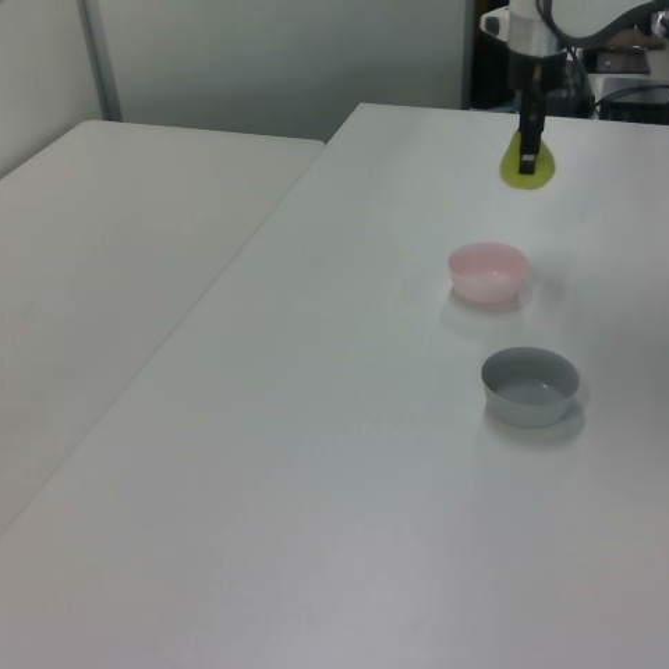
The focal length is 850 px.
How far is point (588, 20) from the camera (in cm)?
94.4
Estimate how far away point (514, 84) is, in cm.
114.6
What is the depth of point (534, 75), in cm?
112.2
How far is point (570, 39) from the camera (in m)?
0.974
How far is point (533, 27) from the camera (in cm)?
107.5
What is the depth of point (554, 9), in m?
0.960
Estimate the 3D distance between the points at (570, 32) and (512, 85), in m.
0.190
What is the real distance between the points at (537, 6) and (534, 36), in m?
0.038
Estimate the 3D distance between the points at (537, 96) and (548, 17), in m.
0.172
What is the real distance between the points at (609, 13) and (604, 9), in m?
0.008
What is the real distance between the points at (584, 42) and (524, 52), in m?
0.139
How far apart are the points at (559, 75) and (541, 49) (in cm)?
5.7
